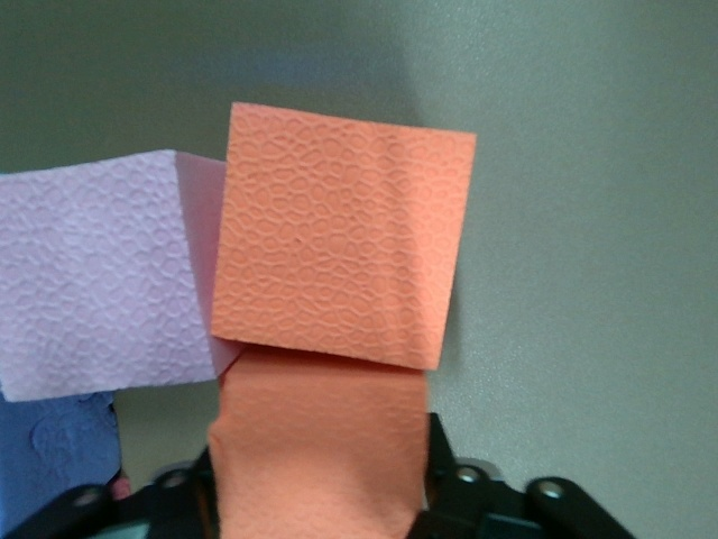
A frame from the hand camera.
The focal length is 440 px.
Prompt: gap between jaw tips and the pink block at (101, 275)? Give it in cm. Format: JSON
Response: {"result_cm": 9.8}

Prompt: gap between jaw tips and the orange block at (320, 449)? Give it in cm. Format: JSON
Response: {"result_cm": 5.2}

